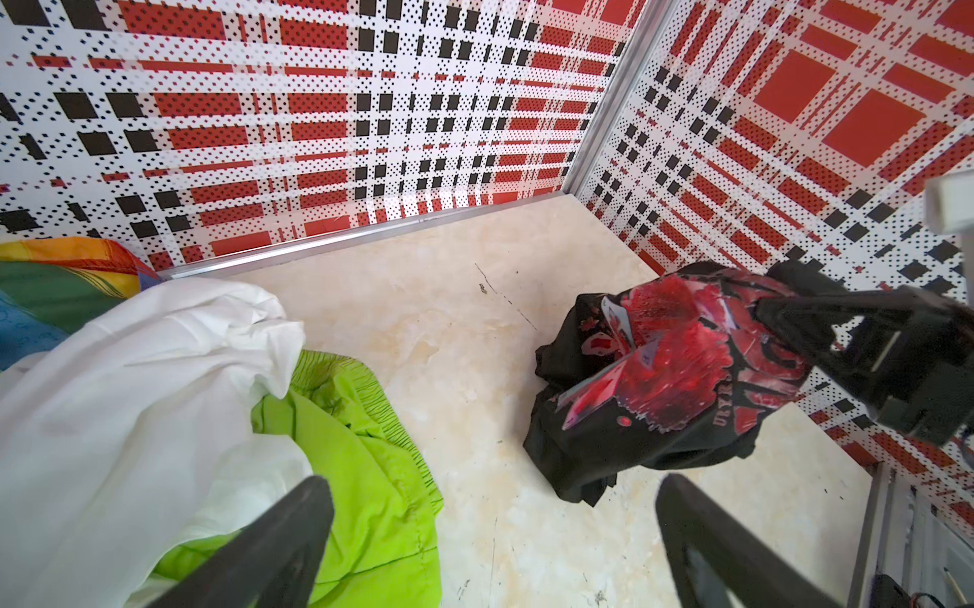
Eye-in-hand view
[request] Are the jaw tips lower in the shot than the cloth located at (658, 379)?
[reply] yes
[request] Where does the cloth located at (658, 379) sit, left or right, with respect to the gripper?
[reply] right
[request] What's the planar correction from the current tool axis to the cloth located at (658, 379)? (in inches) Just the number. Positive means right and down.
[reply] 5.6, 3.8
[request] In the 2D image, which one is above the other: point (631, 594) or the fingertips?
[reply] the fingertips
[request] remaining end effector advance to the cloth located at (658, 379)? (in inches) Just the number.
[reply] 6.5
